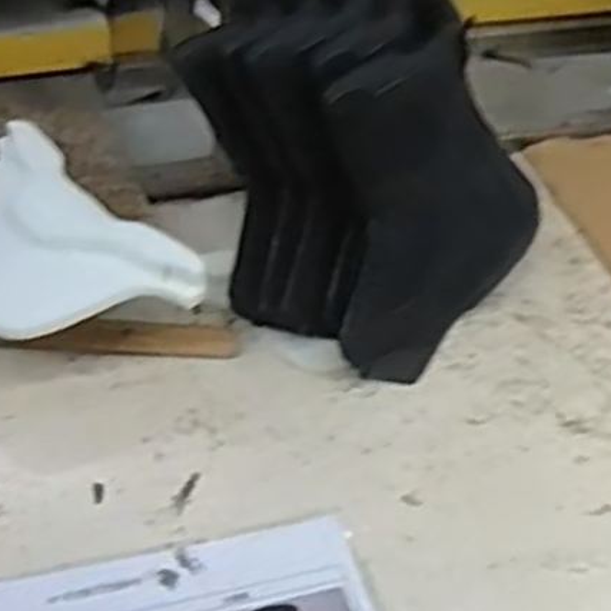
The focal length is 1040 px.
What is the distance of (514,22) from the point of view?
105.0cm

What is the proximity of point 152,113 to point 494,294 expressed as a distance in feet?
1.081

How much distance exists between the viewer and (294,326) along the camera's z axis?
0.704 metres

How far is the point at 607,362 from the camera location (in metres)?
0.736

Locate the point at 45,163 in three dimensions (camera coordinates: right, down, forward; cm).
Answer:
(-18.3, -9.9, 72.4)

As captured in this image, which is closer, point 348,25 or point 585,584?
point 585,584

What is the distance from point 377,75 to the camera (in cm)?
65.1

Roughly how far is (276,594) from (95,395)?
0.183m

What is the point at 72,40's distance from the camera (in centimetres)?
87.3

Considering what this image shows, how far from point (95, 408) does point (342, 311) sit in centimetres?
17.6

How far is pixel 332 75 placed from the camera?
64.4 cm

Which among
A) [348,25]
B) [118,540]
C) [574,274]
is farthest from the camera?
[574,274]

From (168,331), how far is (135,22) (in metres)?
0.352

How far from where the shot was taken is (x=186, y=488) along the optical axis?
24.77 inches

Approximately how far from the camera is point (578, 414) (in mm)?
698

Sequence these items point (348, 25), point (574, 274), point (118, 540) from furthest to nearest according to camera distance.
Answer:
point (574, 274)
point (348, 25)
point (118, 540)

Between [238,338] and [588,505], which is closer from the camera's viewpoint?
[588,505]

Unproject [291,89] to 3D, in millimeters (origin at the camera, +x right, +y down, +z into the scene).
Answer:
(-9, -136, 655)

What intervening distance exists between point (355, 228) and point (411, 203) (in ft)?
0.132

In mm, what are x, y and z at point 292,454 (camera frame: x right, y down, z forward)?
(-8, 93, 653)

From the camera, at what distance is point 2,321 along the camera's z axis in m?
0.633

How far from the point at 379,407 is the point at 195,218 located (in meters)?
0.240

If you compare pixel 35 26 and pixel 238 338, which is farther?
pixel 35 26
